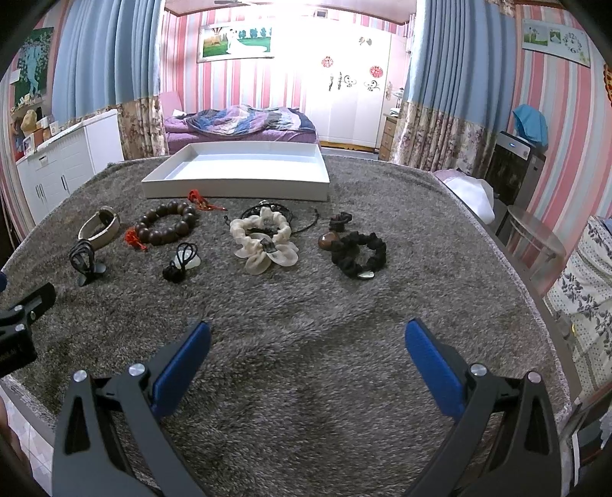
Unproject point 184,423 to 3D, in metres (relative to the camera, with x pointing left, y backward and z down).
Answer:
(0.087, -0.118, 0.122)

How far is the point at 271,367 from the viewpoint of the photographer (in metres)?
0.17

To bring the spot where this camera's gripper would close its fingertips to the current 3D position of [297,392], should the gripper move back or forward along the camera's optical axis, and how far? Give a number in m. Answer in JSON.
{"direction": "forward", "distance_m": 0.023}

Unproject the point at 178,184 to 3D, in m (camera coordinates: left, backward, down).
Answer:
(0.213, -0.340, -0.113)

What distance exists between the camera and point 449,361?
7.0 centimetres

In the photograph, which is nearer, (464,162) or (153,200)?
(153,200)

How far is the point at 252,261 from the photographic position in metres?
0.24

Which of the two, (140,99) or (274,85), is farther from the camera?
(274,85)

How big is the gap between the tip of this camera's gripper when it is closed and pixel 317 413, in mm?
80

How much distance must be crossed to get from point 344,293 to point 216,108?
14.513ft

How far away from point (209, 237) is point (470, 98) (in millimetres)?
2114

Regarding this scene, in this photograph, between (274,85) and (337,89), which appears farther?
(274,85)

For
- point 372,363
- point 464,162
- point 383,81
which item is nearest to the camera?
point 372,363

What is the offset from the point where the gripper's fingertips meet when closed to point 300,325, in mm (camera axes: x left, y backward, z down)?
(7, -70, 28)

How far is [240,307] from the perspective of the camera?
209 millimetres

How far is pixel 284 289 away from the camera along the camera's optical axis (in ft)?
0.76

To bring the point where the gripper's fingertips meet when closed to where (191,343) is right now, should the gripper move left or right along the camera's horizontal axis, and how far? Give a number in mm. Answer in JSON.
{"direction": "left", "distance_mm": 50}

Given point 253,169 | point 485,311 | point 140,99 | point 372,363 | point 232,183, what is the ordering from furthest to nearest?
1. point 140,99
2. point 253,169
3. point 232,183
4. point 485,311
5. point 372,363

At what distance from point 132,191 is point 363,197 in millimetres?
460

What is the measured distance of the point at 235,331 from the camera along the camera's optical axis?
0.618 feet

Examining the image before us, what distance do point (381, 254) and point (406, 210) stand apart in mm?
168

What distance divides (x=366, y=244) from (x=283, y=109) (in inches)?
142.81

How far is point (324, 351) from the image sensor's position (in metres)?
0.18

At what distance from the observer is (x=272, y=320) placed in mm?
201

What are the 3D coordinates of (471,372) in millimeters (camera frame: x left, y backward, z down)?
(-58, -60, 43)

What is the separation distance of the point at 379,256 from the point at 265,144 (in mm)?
422

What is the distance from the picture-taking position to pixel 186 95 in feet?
10.31
